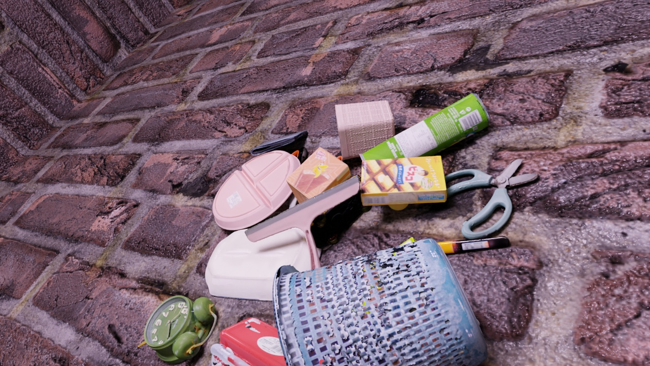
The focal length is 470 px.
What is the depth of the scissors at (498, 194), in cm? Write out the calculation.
Opposite edges: (447, 194), (538, 176)
Real span parallel to the image plane ≈ 14.7 cm
Span in pixels = √((538 − 447)² + (194 − 176)²) = 93 px
Distance = focal length × real span / span in pixels = 470 × 14.7 / 93 = 74.3 cm
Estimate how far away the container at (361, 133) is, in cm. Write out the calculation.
Opposite edges: (338, 132), (394, 124)
Real span parallel to the image plane ≈ 11.6 cm
Span in pixels = √((394 − 338)² + (132 − 124)²) = 57 px
Distance = focal length × real span / span in pixels = 470 × 11.6 / 57 = 95.6 cm
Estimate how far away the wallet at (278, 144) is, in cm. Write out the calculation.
Opposite edges: (250, 153), (307, 134)
Real span parallel to the image plane ≈ 14.6 cm
Span in pixels = √((307 − 250)² + (153 − 134)²) = 60 px
Distance = focal length × real span / span in pixels = 470 × 14.6 / 60 = 114.4 cm
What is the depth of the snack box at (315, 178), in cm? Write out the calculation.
Opposite edges: (292, 192), (346, 163)
Real span parallel to the image plane ≈ 11.5 cm
Span in pixels = √((346 − 292)² + (192 − 163)²) = 61 px
Distance = focal length × real span / span in pixels = 470 × 11.5 / 61 = 88.6 cm
